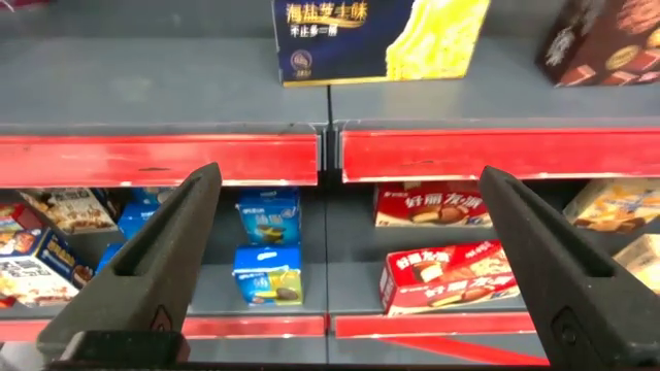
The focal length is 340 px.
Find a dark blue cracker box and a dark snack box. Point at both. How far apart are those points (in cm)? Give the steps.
Dark blue cracker box: pixel (266, 264), depth ≈ 47.5 cm
Dark snack box: pixel (601, 45), depth ≈ 25.0 cm
Gap across the image ≈ 36.3 cm
Depth gap = 47.5 − 25.0 = 22.5 cm
Total distance = √(gap across the image² + depth gap²) = √(36.3² + 22.5²) = 42.7 cm
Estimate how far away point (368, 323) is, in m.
0.569
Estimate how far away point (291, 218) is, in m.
0.567
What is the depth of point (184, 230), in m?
0.091
